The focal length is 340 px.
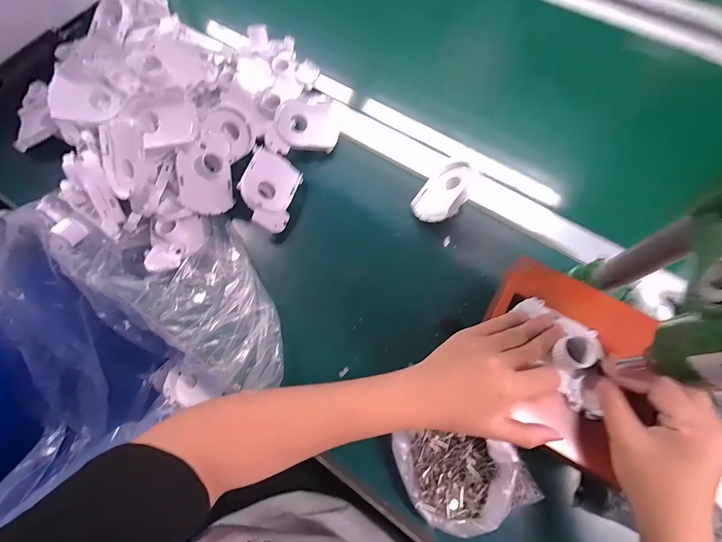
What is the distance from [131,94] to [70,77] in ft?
0.280

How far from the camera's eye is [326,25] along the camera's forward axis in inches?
55.51

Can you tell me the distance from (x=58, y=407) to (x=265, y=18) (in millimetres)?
1348

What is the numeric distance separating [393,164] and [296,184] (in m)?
0.134

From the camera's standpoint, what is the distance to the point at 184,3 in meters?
1.122

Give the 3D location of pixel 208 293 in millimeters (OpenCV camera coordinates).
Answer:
(-181, 27, 402)

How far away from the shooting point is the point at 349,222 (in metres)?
0.442

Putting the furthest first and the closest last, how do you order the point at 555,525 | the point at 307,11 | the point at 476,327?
the point at 307,11
the point at 555,525
the point at 476,327

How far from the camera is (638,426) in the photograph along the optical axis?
244 millimetres

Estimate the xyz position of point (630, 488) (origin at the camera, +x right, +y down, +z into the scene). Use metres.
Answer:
(0.193, 0.156, 0.243)

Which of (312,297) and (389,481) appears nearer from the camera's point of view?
(389,481)

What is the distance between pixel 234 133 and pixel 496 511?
49.6 centimetres

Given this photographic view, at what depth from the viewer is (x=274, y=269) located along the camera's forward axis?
0.408 m

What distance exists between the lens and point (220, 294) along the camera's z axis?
0.401m

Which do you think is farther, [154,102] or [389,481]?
[154,102]

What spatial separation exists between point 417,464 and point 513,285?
0.191 metres

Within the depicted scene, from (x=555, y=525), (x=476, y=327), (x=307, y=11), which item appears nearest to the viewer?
(x=476, y=327)

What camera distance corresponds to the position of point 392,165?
1.517ft

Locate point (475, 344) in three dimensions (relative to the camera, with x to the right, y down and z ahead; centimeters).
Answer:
(9.4, 6.1, 27.9)

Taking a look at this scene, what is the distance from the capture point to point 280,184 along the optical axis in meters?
0.435

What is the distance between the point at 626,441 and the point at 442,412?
131 mm

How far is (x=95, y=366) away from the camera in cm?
64.1
